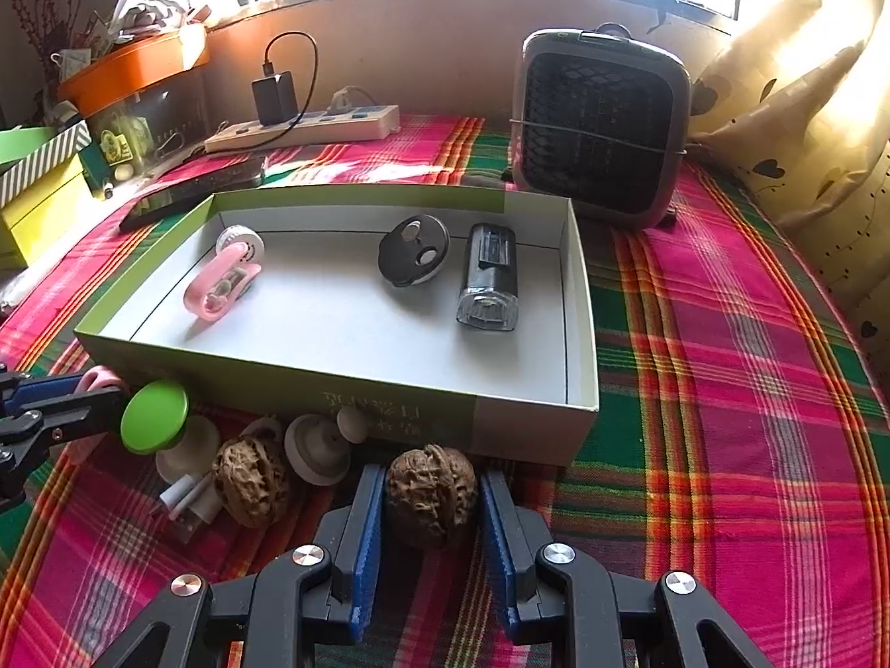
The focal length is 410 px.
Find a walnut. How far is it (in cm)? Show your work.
Location: (432, 487)
Endpoints: (430, 549), (432, 445)
Span in pixels = sqrt((432 - 430)^2 + (549 - 445)^2) = 104 px
Actual span: about 2.9 cm
Distance from the camera = focal length * actual span / span in pixels = 410 * 2.9 / 104 = 11.4 cm
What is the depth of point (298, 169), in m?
0.337
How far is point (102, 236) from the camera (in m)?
0.314
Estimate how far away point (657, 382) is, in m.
0.163
